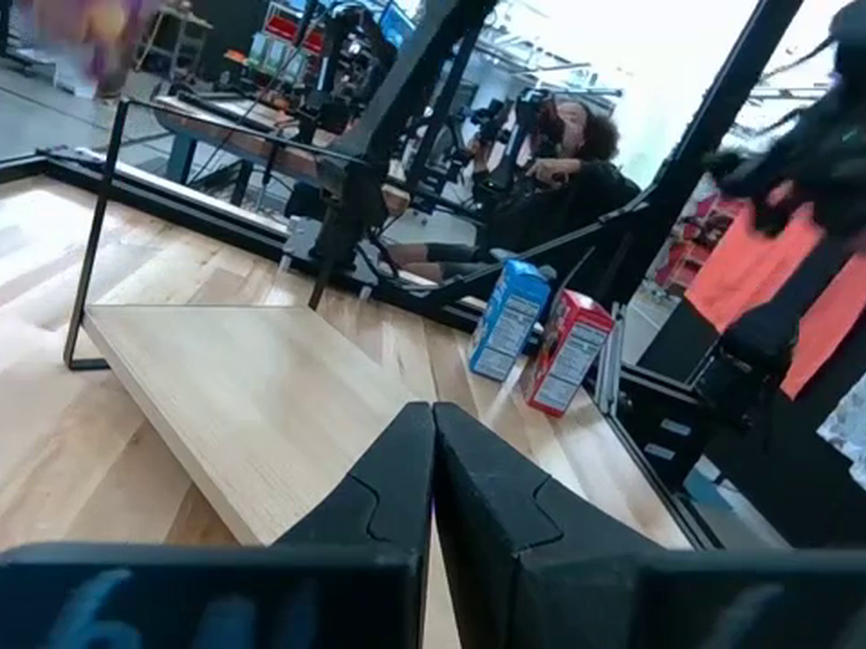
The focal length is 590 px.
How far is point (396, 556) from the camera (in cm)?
3.5
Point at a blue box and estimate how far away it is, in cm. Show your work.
Position in the image: (518, 298)
Opposite edges: (483, 374), (533, 266)
Size in the image = √((533 − 483)² + (374 − 266)²) = 119 px
True size ≈ 13.6 cm
Distance from the camera = focal length × true size ÷ size in the image = 590 × 13.6 ÷ 119 = 67.4 cm
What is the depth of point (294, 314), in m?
0.503
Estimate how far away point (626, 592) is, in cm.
4.0
